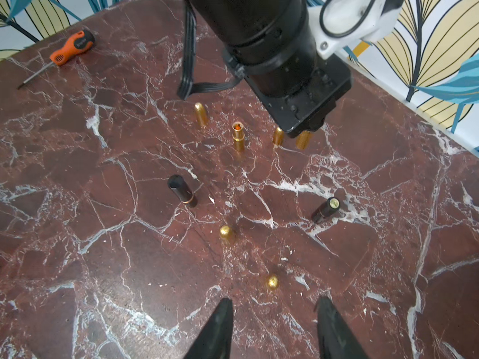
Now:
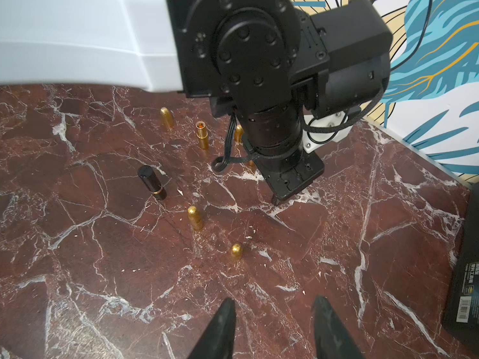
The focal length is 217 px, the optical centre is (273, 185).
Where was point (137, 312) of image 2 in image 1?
[162, 333]
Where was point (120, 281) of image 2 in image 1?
[146, 296]
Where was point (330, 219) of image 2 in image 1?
[380, 245]
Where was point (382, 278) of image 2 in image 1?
[441, 325]
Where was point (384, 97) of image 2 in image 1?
[458, 96]
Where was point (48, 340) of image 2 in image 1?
[75, 352]
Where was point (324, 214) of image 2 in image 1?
[374, 238]
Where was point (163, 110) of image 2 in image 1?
[197, 105]
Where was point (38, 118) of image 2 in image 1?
[73, 109]
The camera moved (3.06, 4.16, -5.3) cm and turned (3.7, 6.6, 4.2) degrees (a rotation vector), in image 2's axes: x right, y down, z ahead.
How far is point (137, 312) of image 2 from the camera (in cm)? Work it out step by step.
Same point in image 1: (162, 333)
Lens distortion: small, but non-square pixels can throw off triangulation
Depth ≈ 30.6 cm
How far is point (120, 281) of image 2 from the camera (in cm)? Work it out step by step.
Same point in image 1: (146, 296)
Lens distortion: small, but non-square pixels can throw off triangulation
Depth ≈ 31.8 cm
